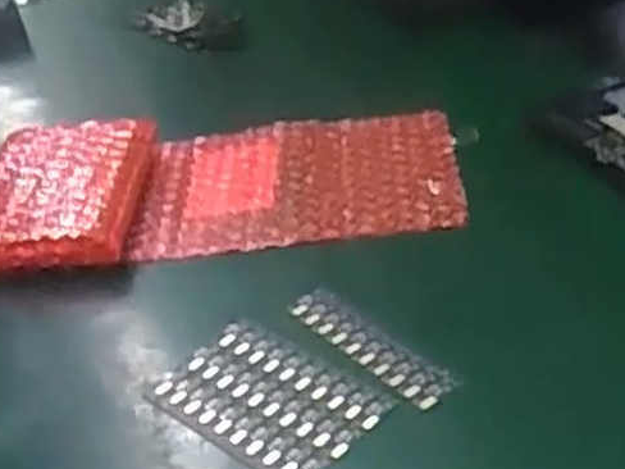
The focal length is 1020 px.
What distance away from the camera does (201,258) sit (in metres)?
0.56

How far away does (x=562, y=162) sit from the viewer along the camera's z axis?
1.850 feet

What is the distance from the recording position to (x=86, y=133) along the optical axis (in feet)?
2.02

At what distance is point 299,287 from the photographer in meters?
0.53

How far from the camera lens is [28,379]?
0.49m

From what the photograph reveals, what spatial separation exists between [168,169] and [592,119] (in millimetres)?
257

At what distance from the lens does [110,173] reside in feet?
1.98

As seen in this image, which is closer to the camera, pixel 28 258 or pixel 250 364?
pixel 250 364

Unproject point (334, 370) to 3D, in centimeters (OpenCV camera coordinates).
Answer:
(1.0, 6.2, 45.9)

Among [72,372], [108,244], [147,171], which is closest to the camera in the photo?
[72,372]

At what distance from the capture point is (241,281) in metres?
0.54

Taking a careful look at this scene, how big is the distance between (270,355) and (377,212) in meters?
0.12

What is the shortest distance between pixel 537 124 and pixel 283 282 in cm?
18.3

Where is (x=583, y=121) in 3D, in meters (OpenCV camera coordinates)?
(0.163, -0.068, 0.612)

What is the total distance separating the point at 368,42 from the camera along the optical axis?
932mm

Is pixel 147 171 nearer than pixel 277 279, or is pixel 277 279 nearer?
pixel 277 279

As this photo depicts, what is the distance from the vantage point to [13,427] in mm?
467

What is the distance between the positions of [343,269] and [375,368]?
91 millimetres

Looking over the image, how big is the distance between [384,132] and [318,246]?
114 millimetres

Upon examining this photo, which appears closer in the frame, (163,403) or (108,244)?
(163,403)

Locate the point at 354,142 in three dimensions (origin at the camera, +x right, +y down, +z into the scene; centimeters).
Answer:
(2.6, -5.5, 62.9)

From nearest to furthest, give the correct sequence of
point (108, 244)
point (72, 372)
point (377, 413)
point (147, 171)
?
point (377, 413) → point (72, 372) → point (108, 244) → point (147, 171)

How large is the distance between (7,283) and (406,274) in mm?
212
